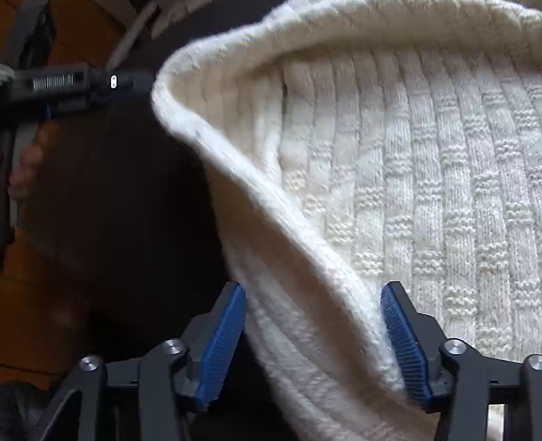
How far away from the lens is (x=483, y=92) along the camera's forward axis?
12.7 cm

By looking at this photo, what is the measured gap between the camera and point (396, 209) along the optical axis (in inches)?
5.29

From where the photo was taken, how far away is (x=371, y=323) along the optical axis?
9.8 cm

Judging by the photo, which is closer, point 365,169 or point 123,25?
point 365,169

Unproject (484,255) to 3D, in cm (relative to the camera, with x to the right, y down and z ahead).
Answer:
(9.3, 1.7, 10.7)

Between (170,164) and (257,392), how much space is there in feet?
0.76

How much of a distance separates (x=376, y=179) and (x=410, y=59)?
0.303 feet

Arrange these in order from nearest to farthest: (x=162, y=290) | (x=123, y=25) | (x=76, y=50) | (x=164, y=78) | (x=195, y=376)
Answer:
(x=195, y=376)
(x=164, y=78)
(x=162, y=290)
(x=76, y=50)
(x=123, y=25)

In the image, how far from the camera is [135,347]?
247mm

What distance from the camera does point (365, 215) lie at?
0.14m

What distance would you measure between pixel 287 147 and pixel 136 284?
0.20m

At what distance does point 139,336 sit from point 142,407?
0.725 ft

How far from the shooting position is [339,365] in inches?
4.44

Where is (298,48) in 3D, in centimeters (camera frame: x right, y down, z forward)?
(1.7, -12.6, 19.4)

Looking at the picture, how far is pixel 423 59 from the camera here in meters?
0.15

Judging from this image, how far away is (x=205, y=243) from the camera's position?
0.747 feet

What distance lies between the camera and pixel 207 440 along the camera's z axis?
18.6 cm

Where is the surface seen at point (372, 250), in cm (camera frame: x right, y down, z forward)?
(4.6, 1.4, 13.2)

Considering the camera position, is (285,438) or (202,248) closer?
(285,438)

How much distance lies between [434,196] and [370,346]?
0.256 ft

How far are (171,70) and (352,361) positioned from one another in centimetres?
22.3

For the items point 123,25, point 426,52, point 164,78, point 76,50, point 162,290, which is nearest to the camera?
point 426,52

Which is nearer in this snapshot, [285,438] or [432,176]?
[432,176]
